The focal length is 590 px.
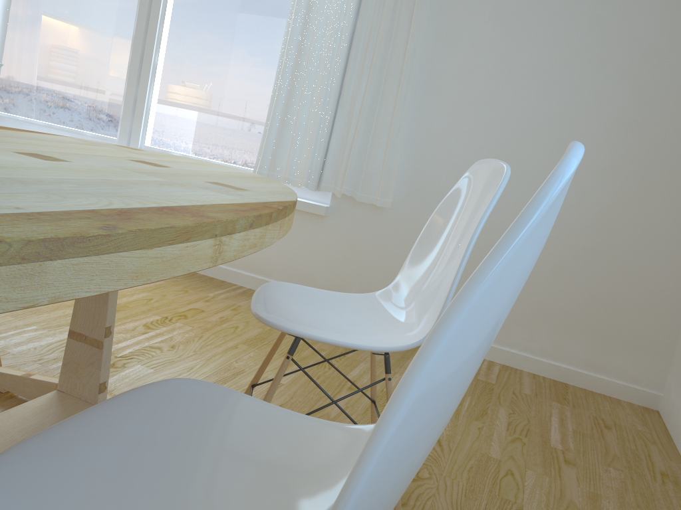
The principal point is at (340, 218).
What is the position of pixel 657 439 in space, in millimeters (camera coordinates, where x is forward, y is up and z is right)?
(2263, -855, 1219)

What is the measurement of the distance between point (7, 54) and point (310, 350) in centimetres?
298

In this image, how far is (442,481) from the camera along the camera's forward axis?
1651 millimetres

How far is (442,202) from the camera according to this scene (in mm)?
1535

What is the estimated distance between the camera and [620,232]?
2621mm

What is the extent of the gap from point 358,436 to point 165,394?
27 cm

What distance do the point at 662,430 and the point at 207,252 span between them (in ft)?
7.57

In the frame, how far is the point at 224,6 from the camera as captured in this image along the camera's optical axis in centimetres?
333

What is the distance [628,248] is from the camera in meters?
2.61

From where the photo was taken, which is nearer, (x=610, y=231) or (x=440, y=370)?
(x=440, y=370)

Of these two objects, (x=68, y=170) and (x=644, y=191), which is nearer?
(x=68, y=170)

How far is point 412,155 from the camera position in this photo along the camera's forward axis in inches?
115

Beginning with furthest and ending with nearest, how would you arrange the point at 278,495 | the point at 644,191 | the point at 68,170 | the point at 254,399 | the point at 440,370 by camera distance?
the point at 644,191 > the point at 68,170 > the point at 254,399 > the point at 278,495 > the point at 440,370

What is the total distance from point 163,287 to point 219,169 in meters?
1.43

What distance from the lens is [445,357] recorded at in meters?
0.41

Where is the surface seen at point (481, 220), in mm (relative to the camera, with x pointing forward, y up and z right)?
(1224, -5, 294)

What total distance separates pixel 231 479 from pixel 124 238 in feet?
1.03

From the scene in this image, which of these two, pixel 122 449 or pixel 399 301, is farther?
pixel 399 301

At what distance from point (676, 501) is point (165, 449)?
1755 millimetres

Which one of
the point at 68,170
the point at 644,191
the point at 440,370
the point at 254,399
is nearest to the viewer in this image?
the point at 440,370

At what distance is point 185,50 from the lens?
3.43 meters

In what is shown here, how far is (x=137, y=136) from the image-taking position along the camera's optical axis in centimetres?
353

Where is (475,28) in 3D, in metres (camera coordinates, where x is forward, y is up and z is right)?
(2.79, 0.90, 0.64)
